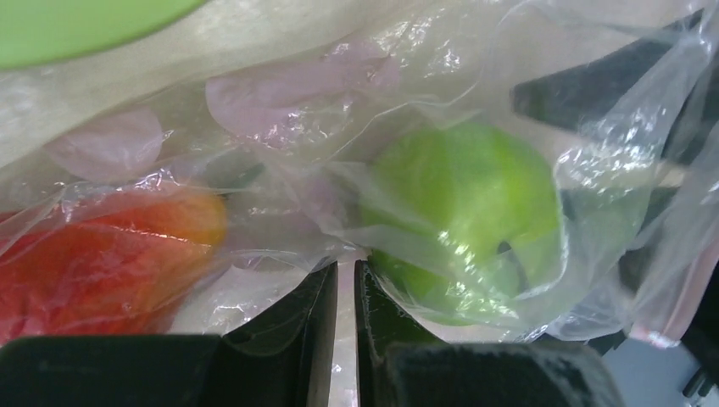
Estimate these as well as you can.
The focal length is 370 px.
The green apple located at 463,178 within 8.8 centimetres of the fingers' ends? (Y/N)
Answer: Y
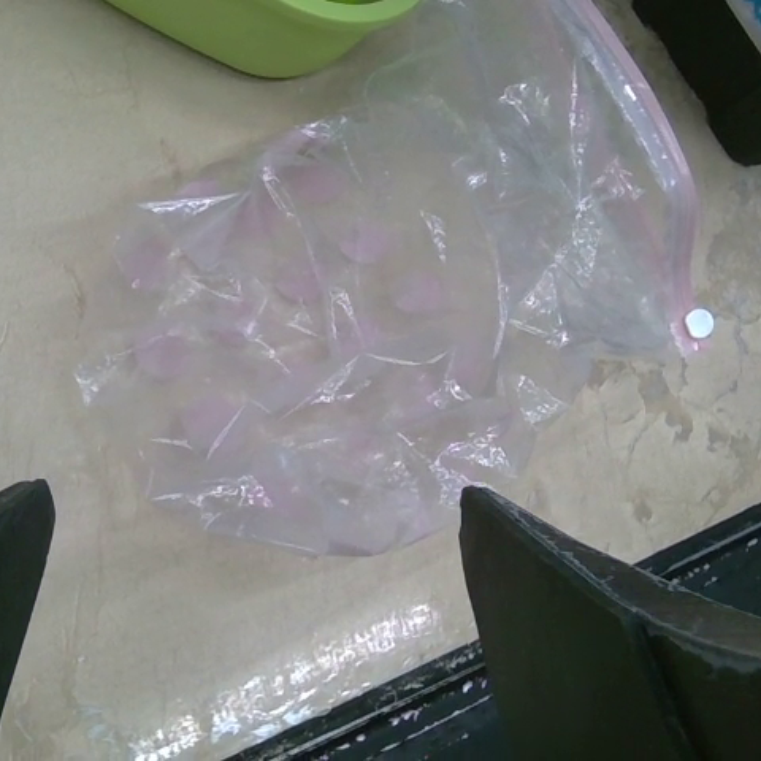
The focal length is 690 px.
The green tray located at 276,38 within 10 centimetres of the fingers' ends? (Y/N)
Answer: N
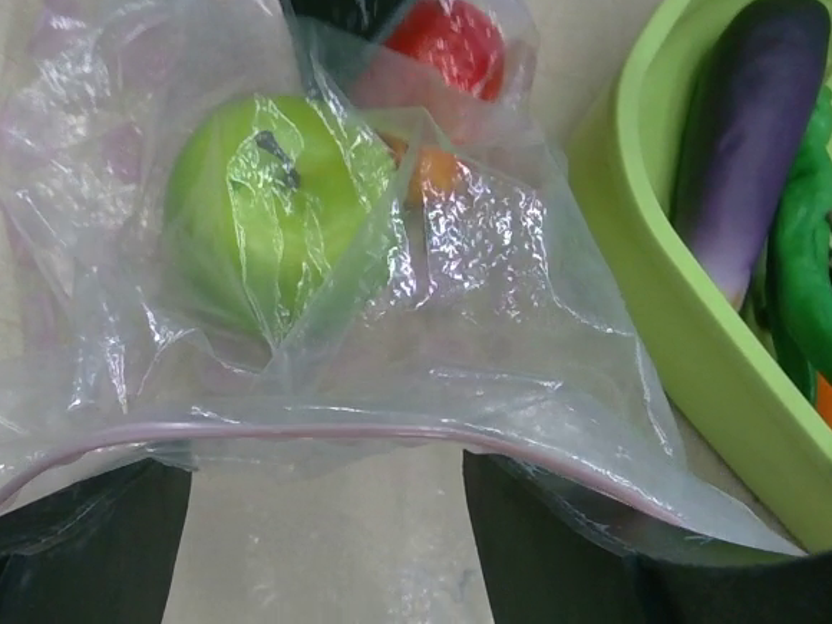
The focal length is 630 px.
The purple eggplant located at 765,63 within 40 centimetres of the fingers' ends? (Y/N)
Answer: Y
